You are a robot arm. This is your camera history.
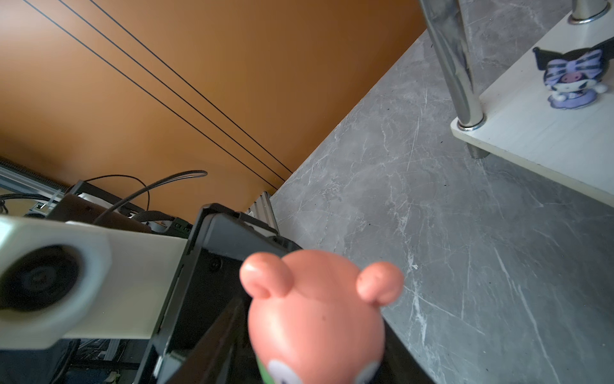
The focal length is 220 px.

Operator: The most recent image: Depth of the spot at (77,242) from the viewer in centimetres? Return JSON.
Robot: {"result_cm": 8.0}
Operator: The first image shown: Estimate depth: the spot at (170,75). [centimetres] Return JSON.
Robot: {"result_cm": 47.5}
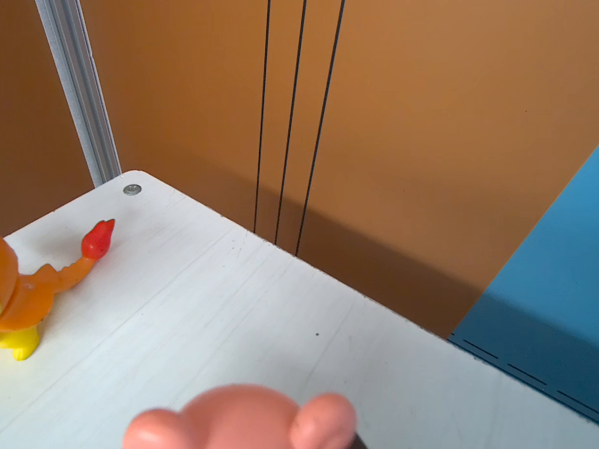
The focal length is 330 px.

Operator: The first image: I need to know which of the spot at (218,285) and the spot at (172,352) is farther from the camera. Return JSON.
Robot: {"result": "spot at (218,285)"}
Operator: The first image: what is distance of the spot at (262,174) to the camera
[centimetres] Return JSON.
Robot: {"result_cm": 66.1}
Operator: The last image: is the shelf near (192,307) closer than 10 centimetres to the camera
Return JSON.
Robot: {"result": false}
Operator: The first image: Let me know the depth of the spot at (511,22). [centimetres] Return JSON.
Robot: {"result_cm": 39.2}
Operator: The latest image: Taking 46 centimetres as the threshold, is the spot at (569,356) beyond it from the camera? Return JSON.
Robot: {"result": false}
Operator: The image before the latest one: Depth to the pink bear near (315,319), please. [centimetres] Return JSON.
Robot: {"result_cm": 5.6}
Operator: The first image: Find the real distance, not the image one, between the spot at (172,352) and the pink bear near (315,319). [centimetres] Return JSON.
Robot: {"result_cm": 9.0}
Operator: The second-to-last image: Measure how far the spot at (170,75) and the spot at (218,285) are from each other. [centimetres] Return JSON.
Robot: {"result_cm": 51.0}
